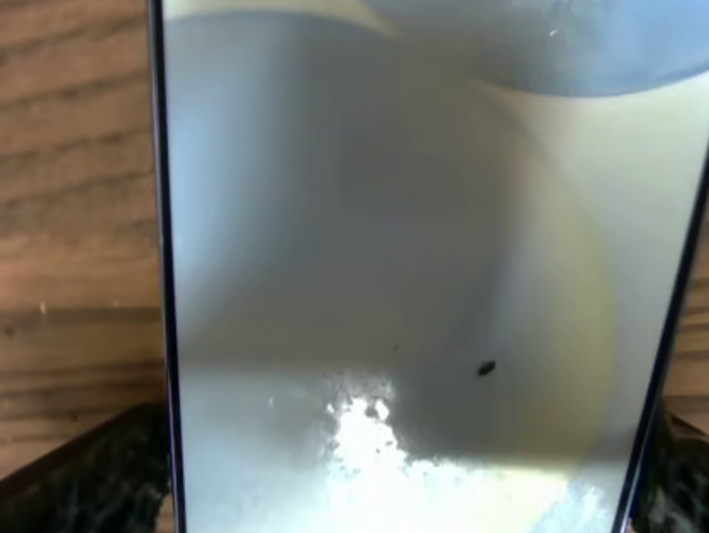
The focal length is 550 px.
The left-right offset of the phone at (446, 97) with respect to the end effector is 0.6 cm to the right.
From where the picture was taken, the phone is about 7.1 cm away.
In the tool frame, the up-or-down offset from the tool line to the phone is 5.7 cm up.
